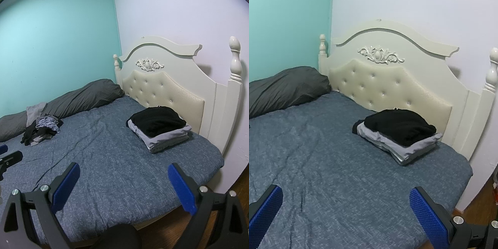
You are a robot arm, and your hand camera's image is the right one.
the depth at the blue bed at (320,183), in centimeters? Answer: 50.3
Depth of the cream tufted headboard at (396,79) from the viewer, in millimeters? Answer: 885
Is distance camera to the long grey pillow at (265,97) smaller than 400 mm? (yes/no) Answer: no
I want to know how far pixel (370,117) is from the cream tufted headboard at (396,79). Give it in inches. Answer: 12.1
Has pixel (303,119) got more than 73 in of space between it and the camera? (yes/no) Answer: no
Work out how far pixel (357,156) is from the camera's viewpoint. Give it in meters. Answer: 0.658
